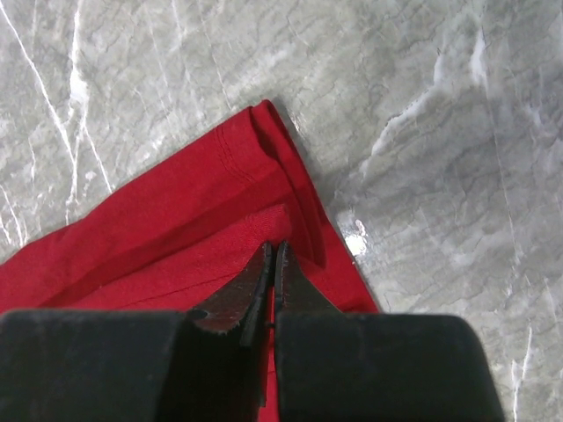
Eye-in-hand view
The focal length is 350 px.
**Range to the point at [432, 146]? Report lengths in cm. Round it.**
16 centimeters

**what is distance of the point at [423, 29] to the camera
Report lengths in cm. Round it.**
15 centimeters

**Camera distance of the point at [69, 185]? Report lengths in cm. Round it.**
23 centimeters

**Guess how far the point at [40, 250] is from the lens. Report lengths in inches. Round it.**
10 inches

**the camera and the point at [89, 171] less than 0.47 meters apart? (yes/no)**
Yes

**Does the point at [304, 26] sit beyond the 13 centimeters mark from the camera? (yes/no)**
Yes

